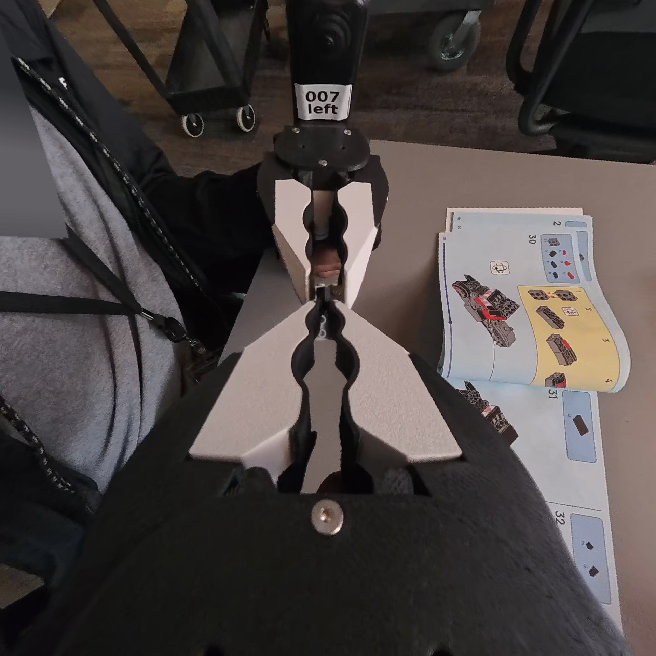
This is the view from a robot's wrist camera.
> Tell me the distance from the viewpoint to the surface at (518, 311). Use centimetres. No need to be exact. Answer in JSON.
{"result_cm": 24}
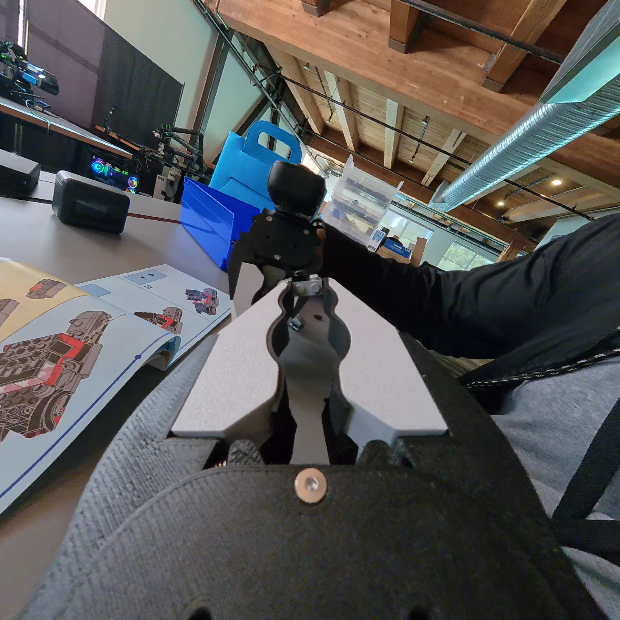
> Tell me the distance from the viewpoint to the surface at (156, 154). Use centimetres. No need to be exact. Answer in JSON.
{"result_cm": 316}
